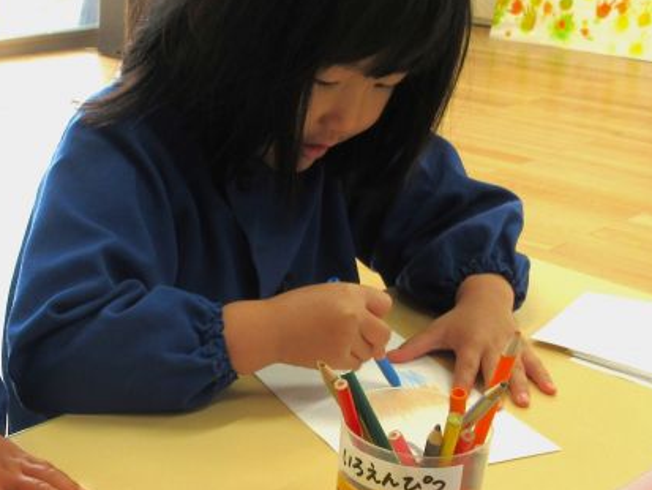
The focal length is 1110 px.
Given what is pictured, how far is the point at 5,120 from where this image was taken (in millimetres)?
3505

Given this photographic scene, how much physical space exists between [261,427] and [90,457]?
0.13 metres

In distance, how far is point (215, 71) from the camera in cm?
91

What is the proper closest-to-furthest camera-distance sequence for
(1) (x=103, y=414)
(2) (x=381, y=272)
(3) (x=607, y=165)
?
1. (1) (x=103, y=414)
2. (2) (x=381, y=272)
3. (3) (x=607, y=165)

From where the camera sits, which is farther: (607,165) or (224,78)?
(607,165)

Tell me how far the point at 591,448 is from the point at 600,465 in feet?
0.08

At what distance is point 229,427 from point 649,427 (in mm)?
311

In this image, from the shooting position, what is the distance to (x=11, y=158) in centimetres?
309

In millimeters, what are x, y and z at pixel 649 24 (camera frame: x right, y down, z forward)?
(1326, -910, 5023)

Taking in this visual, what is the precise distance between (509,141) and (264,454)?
283 centimetres

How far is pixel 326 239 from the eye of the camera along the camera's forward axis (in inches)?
45.2

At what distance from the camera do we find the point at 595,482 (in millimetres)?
764

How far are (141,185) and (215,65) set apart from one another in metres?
0.12

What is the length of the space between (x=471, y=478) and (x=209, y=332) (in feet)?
0.91

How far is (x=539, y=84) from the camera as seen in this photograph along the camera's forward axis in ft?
14.5

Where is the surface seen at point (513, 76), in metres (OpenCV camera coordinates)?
(0.71, -0.64, 4.55)

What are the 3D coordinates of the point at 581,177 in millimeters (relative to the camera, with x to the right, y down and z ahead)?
(663, -171, 3113)

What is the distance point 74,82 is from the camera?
4136mm

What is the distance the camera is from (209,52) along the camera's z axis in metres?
0.91

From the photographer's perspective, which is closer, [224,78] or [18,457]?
[18,457]

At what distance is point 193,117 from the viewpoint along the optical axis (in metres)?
0.98

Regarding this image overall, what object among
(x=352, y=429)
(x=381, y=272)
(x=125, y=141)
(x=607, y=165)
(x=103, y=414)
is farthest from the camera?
(x=607, y=165)

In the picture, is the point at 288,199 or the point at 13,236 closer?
the point at 288,199
